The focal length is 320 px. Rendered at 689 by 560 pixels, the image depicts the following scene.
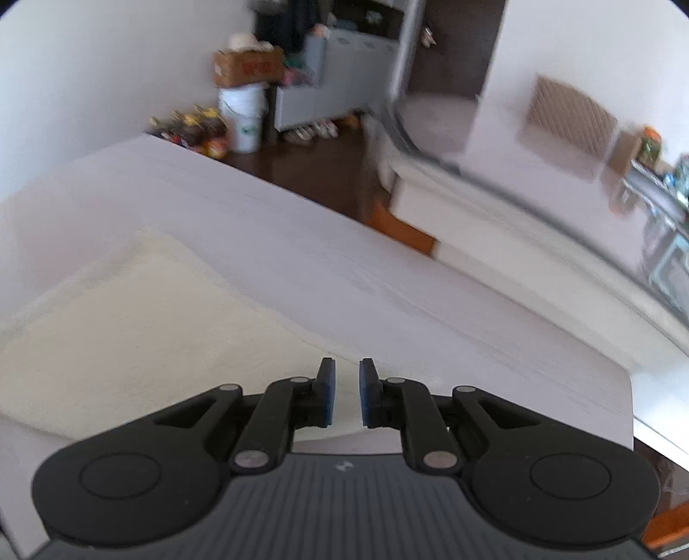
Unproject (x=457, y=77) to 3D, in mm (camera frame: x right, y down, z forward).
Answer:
(1105, -2119, 2518)

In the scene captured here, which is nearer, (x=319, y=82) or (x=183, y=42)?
(x=183, y=42)

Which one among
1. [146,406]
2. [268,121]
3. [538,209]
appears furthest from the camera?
[268,121]

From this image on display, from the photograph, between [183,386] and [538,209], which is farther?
[538,209]

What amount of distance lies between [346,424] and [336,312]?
8.4 centimetres

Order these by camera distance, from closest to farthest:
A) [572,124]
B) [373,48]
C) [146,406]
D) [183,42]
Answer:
[146,406] < [572,124] < [183,42] < [373,48]

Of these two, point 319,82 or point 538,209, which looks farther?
point 319,82

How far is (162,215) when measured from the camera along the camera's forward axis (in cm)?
27.1

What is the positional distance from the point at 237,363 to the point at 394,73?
3.419m

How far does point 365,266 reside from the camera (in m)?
0.259

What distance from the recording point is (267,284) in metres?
0.228

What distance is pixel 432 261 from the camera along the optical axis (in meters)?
0.279

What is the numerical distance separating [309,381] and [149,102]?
6.643 ft

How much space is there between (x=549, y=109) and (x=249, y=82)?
1678 mm

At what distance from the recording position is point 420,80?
2.749 metres

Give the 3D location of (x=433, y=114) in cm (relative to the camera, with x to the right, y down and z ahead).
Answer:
(10.9, -21.8, 34.0)

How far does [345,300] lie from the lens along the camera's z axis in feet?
0.748

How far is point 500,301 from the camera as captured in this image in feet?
0.829

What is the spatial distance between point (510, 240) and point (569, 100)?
1368mm

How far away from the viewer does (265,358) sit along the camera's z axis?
182mm

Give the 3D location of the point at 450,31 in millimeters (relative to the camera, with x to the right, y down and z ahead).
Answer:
(1034, -2569, 2257)

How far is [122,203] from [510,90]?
5.516 feet

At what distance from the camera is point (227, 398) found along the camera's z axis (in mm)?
84
